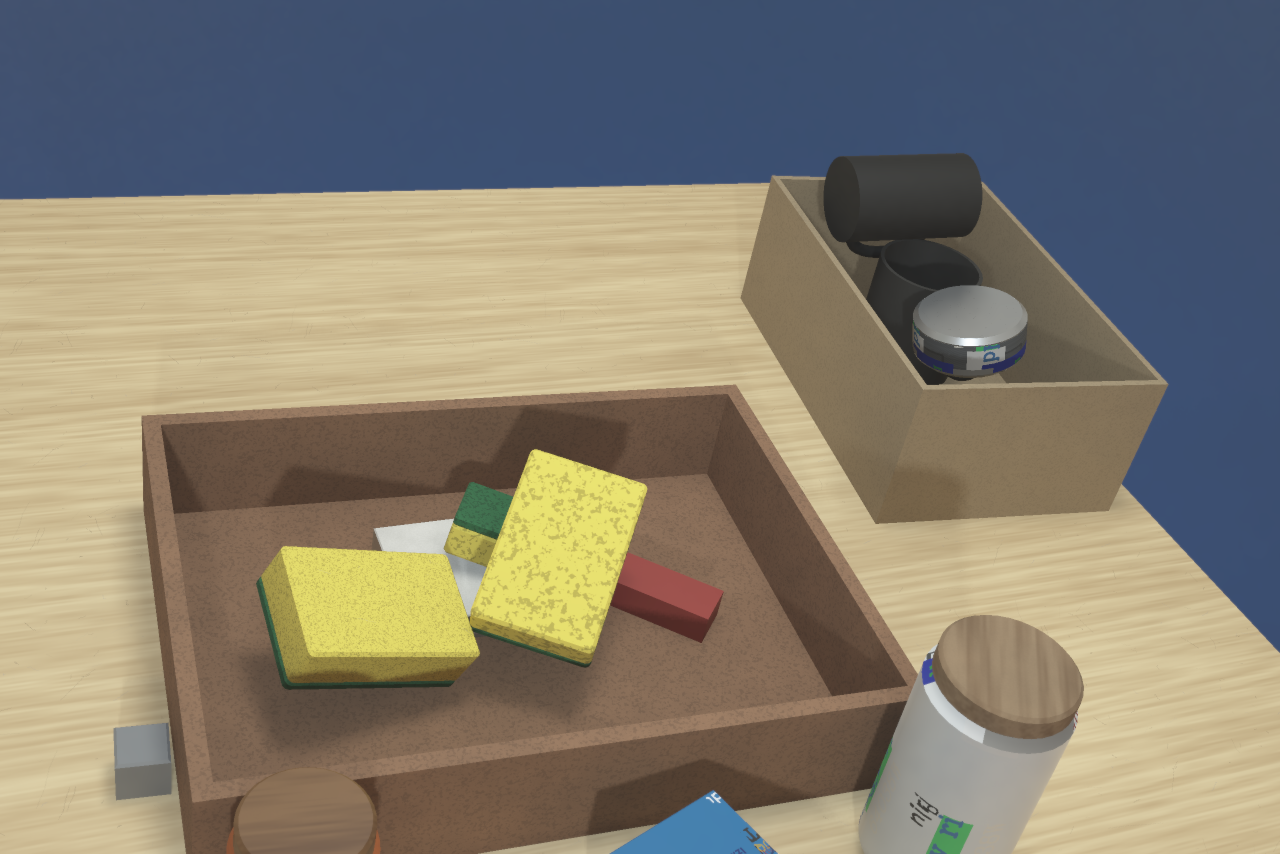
**what is distance of the block seen at (666,598) to the camera
Answer in inches. Roughly is fine. Number only.**
37

**Is the jar seen at (974,742) or is the can seen at (969,331) the farther one from the camera?**
can

**The cube seen at (142,761) — depth? Answer in inches. Roughly is fine. Number only.**
30

**What is the true 3D distance from the point at (918,505) to the block seen at (666,598)? Answer in inches. Roughly is fine. Number only.**
9

**What's the camera depth reading for the point at (753,211)? Answer in inches. Roughly is fine. Number only.**
57

**Depth order question: does the point at (918,505) come after the point at (436,678) going away from the camera? True or false?**
True.

